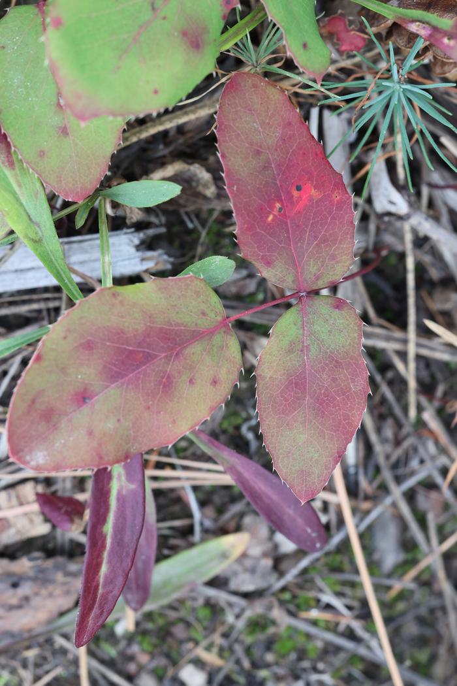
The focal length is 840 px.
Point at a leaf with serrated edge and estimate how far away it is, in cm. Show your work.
Pixel: (123, 374)
Endpoints: (10, 447), (223, 313)
Apparent span = sqrt((223 - 10)**2 + (447 - 313)**2) = 252 px
True span ~ 5.0 cm
Depth = focal length * true span / apparent span = 840 * 5.0 / 252 = 16.7 cm
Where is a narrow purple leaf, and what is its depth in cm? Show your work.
Pixel: (110, 543)
Endpoints: (84, 644), (135, 455)
Apparent span = sqrt((135 - 84)**2 + (644 - 455)**2) = 196 px
True span ~ 4.5 cm
Depth = focal length * true span / apparent span = 840 * 4.5 / 196 = 19.3 cm
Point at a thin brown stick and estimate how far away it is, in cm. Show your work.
Pixel: (411, 321)
Endpoints: (407, 221), (412, 421)
Apparent span = sqrt((412 - 407)**2 + (421 - 221)**2) = 200 px
True span ~ 6.2 cm
Depth = focal length * true span / apparent span = 840 * 6.2 / 200 = 26.0 cm
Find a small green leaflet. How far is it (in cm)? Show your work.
Pixel: (142, 193)
Endpoints: (100, 195), (180, 191)
Apparent span = sqrt((180 - 100)**2 + (195 - 191)**2) = 80 px
True span ~ 1.8 cm
Depth = focal length * true span / apparent span = 840 * 1.8 / 80 = 18.9 cm
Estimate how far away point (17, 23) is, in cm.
17.5
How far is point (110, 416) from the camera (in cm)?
16.6
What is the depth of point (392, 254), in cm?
26.2
